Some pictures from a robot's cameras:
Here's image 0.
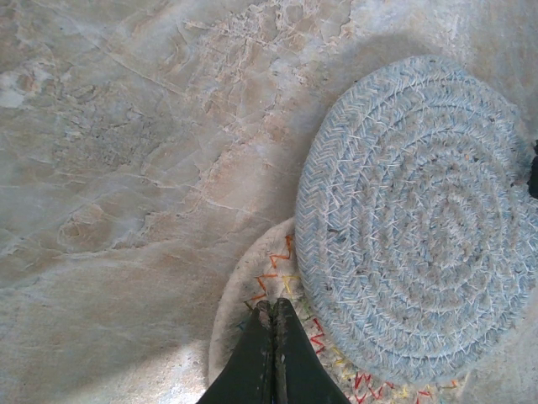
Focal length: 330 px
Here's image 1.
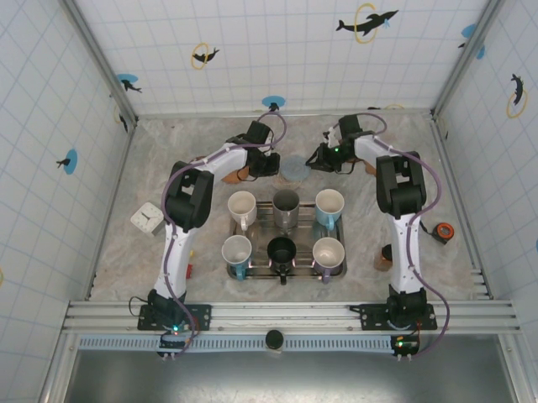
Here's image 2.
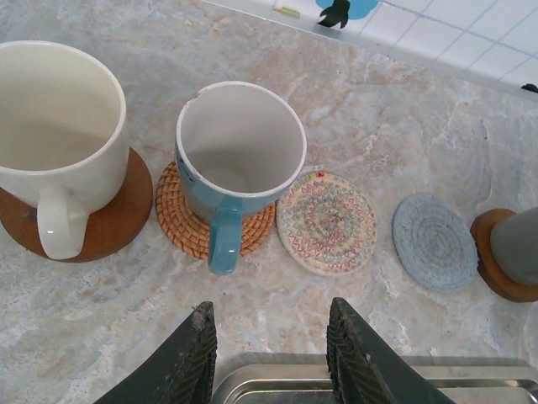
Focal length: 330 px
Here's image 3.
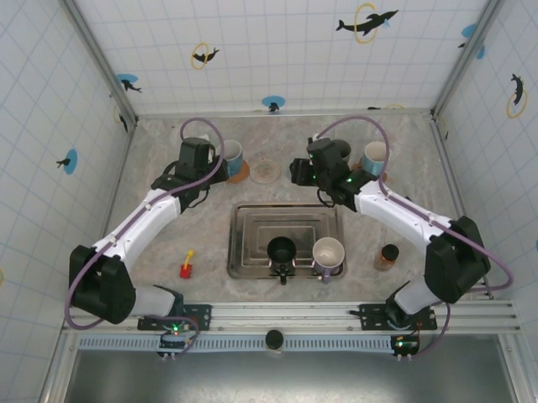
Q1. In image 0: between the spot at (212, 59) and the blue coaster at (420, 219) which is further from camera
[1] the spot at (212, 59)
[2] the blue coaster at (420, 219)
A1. 2

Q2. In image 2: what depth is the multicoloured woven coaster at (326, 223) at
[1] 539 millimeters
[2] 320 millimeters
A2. 2

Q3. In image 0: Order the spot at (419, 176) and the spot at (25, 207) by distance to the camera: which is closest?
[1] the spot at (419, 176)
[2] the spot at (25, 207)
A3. 2

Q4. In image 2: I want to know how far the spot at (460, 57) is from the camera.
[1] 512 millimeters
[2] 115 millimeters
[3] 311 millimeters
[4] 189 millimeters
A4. 1

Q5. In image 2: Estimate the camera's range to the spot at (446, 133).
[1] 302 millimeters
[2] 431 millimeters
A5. 2

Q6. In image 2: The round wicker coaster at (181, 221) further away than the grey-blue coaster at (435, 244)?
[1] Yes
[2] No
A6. 2

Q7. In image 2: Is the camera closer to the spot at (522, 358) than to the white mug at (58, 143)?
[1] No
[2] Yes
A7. 1

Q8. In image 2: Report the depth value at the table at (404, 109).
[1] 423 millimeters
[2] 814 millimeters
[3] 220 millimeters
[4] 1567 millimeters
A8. 1

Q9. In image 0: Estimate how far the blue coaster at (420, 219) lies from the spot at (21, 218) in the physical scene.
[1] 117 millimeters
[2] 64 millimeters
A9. 1

